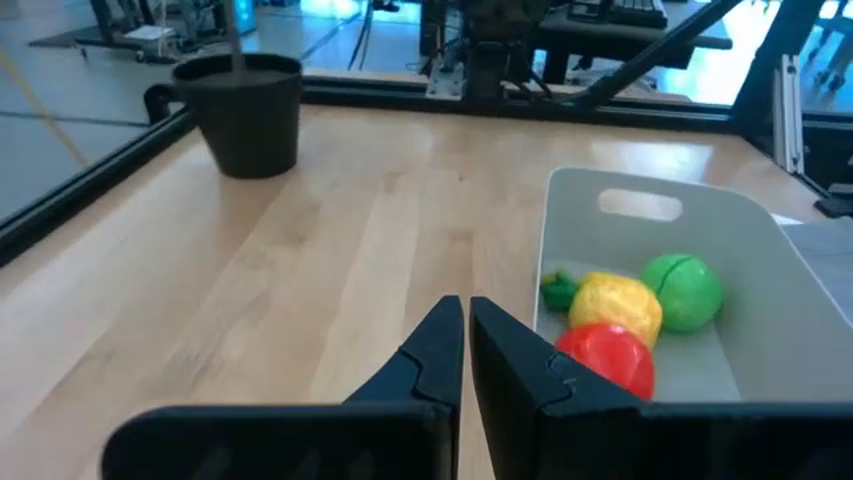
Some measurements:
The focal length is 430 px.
[request] If someone accidentally deleted half the image and the ball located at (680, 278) survived, which half went, left or right?
A. left B. right
[reply] A. left
[request] Counting pixel columns from the left edge, does the ball come before the middle column?
A. yes B. no
[reply] B. no
